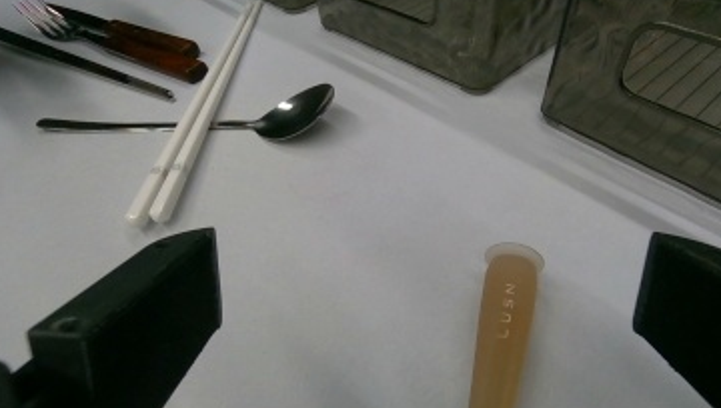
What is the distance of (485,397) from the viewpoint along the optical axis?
4.88 inches

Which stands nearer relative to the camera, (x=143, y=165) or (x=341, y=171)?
(x=341, y=171)

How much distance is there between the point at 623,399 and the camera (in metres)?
0.13

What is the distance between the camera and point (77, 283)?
186 mm

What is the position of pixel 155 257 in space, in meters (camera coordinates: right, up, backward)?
(-0.034, -0.009, -0.074)

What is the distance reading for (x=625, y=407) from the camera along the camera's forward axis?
126 mm

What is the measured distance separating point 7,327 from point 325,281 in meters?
0.12

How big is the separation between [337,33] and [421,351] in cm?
24.3

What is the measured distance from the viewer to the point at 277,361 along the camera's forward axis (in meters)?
0.15

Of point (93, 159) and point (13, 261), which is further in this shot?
point (93, 159)

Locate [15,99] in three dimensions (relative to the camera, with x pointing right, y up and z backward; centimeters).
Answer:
(-23.0, 7.0, -30.1)

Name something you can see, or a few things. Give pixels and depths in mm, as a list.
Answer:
- amber-handled utensil (503, 353): 130 mm
- metal spoon (291, 111): 229 mm

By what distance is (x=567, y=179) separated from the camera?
192mm

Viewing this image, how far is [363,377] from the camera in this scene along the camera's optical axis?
0.468 ft

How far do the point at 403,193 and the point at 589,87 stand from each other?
3.83 inches

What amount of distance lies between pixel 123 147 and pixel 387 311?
18.3 cm

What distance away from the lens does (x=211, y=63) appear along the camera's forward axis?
12.02 inches

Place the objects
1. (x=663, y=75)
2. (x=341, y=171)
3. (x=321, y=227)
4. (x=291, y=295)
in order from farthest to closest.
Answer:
(x=663, y=75) > (x=341, y=171) > (x=321, y=227) > (x=291, y=295)
